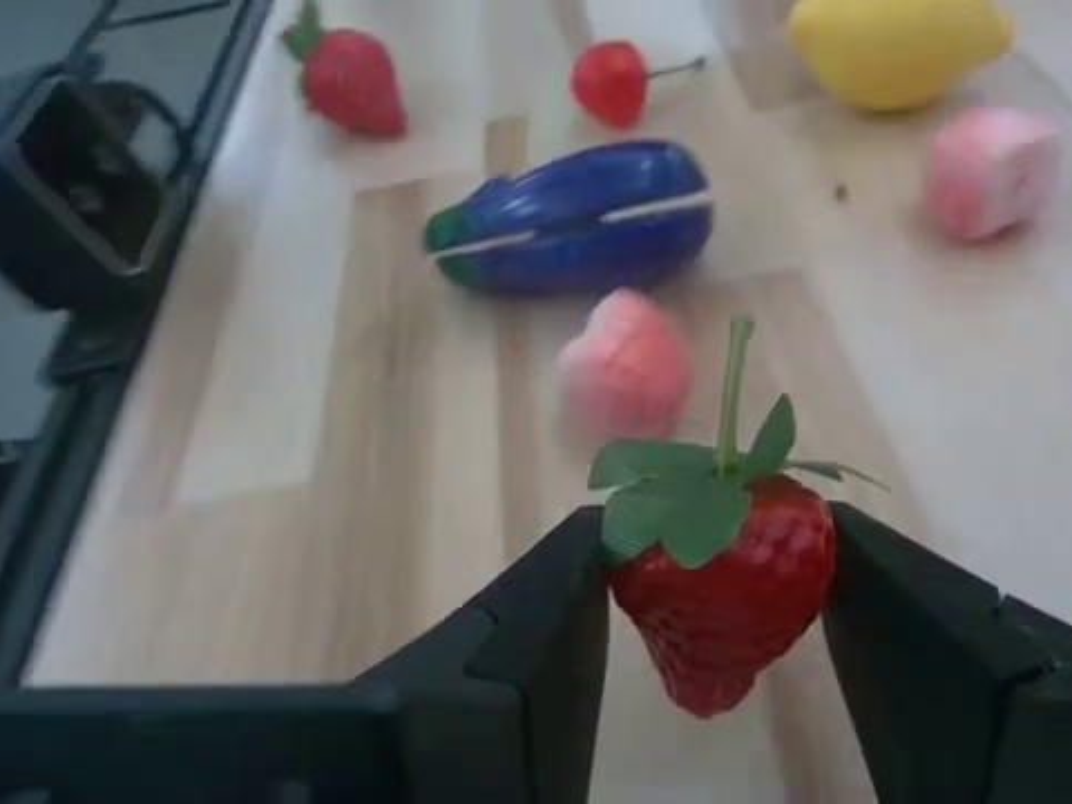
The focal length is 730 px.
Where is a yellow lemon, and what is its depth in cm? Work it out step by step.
Position in the image: (896, 45)
Opposite edges: (798, 55), (1001, 55)
Size in pixels = 1001 - 798 = 203 px
True size ≈ 5.9 cm
Distance = focal length · true size / size in pixels = 730 · 5.9 / 203 = 21.2 cm
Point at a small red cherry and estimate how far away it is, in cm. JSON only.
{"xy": [610, 81], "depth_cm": 22.3}
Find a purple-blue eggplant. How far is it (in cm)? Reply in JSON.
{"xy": [570, 217], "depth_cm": 17.1}
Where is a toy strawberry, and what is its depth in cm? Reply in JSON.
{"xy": [722, 586], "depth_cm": 9.0}
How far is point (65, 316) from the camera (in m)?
0.20
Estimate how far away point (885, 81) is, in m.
0.20
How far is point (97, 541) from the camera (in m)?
0.16
